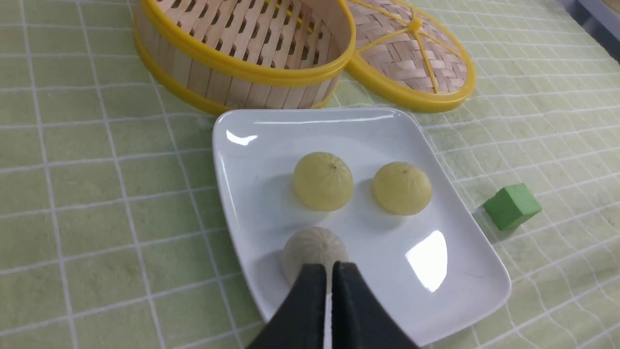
**Relative to the camera, is the point at (2, 138) farther off than the point at (532, 211)? (Y/N)**
N

**Checking: how far is the point at (279, 67) from my camera right now? Round it.**
18 inches

**Using depth, how far is the point at (538, 282) from the point at (279, 67)? Round it.**
14 inches

**What distance is the point at (240, 132) from the camera at? Round it.**
16 inches

**Depth to the point at (482, 44), please. Round it.**
31 inches

